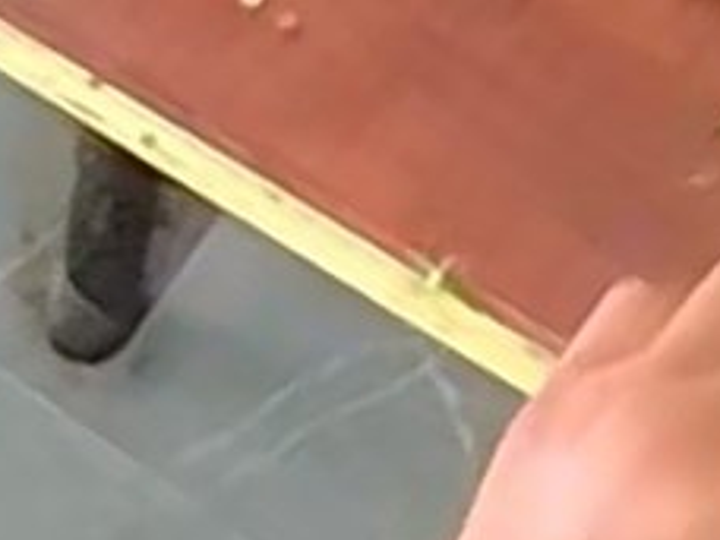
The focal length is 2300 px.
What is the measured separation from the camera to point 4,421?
4.263ft

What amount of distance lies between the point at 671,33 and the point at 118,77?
4.84 inches

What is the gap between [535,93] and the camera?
0.507 metres

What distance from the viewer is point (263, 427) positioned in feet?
4.200

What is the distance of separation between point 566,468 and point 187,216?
3.013 ft

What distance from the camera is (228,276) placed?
1.311m

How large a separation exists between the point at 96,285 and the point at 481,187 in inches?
31.03

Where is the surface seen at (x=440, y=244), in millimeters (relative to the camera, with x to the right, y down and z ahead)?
(17, -5, 493)

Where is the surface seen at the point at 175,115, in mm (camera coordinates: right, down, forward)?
(-40, -34, 510)

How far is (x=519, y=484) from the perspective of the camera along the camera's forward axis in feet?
1.405

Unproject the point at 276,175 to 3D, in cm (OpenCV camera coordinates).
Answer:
(-1.8, -2.0, 50.3)

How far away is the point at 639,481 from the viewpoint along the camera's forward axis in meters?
0.405

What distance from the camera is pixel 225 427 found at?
1.283 metres

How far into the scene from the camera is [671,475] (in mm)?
401

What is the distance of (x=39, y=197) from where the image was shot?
4.360 feet
